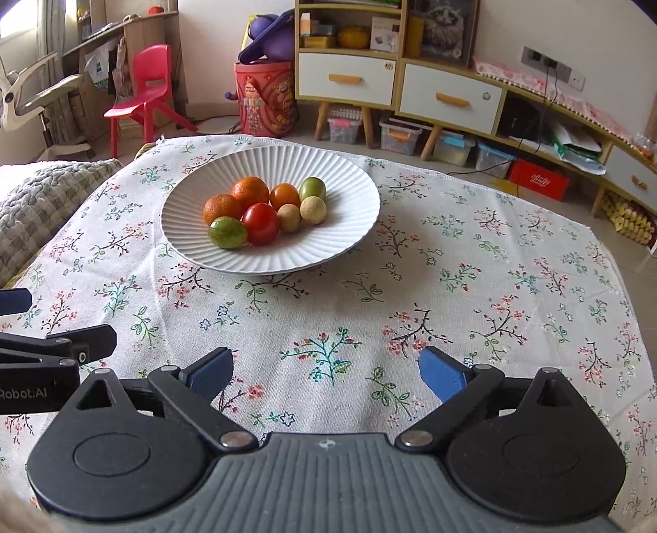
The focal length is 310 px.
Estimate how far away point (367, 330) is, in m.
0.224
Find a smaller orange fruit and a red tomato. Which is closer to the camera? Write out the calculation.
Smaller orange fruit: pixel (283, 196), depth ~ 28.9 cm
Red tomato: pixel (260, 222), depth ~ 25.4 cm
Depths: 25.4 < 28.9
Closer: red tomato
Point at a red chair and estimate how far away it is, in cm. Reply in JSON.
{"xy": [146, 85], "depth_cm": 106.6}
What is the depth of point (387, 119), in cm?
105.6
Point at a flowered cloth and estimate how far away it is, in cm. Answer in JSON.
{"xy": [451, 295], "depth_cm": 25.5}
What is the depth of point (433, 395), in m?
0.193
